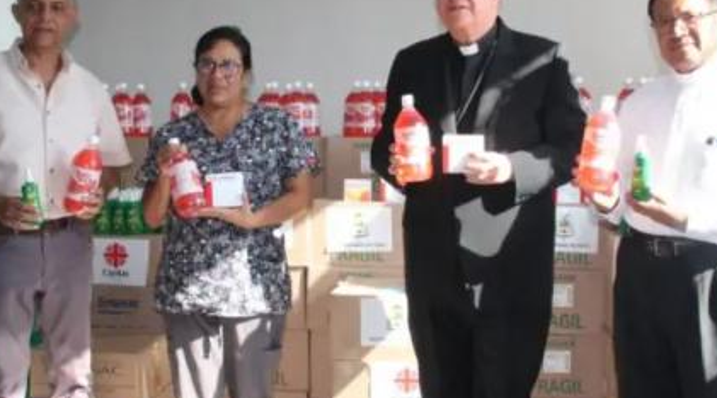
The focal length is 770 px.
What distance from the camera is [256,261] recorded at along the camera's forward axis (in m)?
1.99

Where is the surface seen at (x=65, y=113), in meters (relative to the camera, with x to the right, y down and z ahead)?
(-0.78, -0.23, 2.07)

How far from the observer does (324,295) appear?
2.71 metres

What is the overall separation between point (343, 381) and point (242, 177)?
0.83 meters

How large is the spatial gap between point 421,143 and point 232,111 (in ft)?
1.77

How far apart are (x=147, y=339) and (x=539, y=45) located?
156cm

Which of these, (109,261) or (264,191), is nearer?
(264,191)

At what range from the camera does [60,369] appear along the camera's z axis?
83.8 inches

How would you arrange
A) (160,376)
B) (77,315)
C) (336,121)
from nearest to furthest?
(77,315) → (160,376) → (336,121)

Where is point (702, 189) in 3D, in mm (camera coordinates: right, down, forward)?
(715, -20, 1594)

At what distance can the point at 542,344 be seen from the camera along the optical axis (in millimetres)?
1816

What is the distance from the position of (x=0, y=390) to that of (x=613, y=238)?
5.87 feet

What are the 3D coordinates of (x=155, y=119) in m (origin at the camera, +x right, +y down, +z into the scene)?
(-1.09, -0.43, 4.16)

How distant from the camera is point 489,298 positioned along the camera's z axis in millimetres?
1754

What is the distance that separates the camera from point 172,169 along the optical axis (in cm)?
185

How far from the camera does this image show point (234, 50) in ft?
6.23

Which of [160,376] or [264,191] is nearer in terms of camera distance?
[264,191]

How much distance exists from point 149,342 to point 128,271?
377 millimetres

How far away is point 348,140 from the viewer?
2.88 m

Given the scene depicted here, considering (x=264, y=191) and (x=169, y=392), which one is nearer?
(x=264, y=191)

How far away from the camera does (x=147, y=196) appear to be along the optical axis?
1975 mm

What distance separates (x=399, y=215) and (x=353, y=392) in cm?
58

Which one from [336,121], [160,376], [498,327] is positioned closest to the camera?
[498,327]
